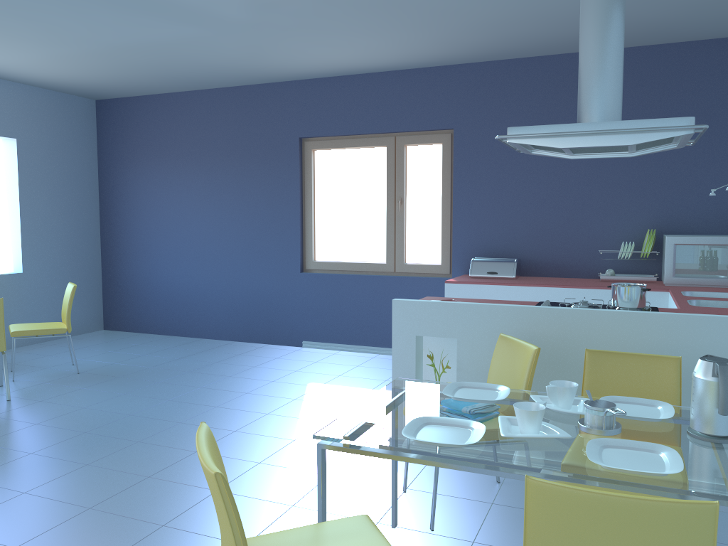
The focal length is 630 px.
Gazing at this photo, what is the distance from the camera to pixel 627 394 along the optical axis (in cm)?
241

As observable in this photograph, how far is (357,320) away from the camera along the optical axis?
5.77m

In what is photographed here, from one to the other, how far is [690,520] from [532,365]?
4.50 ft

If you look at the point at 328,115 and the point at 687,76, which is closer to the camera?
the point at 687,76

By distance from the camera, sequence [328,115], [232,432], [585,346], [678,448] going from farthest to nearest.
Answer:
[328,115] → [232,432] → [585,346] → [678,448]

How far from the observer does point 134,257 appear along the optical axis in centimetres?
674

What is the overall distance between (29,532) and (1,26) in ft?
11.1

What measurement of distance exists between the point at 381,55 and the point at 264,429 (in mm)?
2996

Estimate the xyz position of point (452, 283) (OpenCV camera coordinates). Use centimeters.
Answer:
(67, 8, 478)

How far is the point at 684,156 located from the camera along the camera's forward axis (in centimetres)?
464

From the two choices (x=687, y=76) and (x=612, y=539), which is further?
(x=687, y=76)

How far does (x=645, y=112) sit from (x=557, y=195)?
0.86 m

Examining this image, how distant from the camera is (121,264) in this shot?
6.82 metres

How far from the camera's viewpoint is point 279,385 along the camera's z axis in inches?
182

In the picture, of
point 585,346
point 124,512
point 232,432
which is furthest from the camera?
point 232,432

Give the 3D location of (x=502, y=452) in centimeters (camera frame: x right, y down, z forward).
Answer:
(37, 48, 168)

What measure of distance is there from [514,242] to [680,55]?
5.93ft

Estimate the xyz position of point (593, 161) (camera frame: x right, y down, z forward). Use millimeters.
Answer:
(1780, -867, 4880)

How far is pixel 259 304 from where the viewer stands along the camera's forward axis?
243 inches

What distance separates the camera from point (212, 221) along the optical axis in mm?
6315

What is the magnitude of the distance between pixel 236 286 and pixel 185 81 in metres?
2.00

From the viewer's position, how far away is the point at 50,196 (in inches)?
248

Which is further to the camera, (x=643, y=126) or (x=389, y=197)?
(x=389, y=197)
